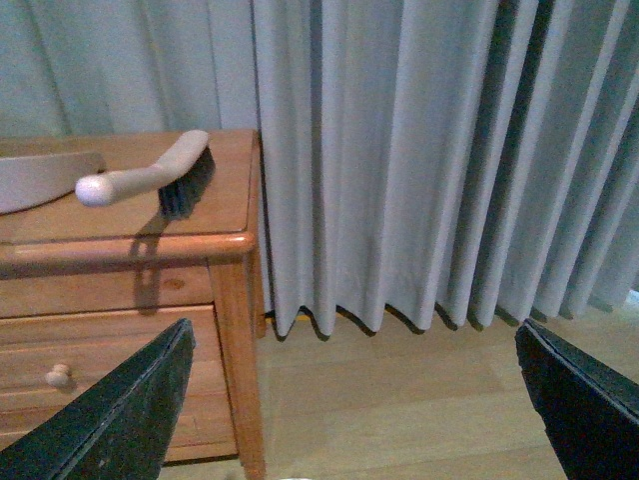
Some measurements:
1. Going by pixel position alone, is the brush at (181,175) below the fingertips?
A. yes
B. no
B
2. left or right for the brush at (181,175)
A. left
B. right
A
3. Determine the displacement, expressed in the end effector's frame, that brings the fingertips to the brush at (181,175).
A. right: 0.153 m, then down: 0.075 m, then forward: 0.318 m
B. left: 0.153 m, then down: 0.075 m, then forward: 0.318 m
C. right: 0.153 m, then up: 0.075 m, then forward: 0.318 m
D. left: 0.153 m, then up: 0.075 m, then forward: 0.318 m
B
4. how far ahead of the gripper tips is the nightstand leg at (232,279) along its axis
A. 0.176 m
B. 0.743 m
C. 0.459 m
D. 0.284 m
D
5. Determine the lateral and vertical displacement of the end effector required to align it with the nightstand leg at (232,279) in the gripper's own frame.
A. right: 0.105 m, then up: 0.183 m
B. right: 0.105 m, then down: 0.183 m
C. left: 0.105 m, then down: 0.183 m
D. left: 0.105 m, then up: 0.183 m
C
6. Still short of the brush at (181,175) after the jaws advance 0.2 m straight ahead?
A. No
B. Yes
B
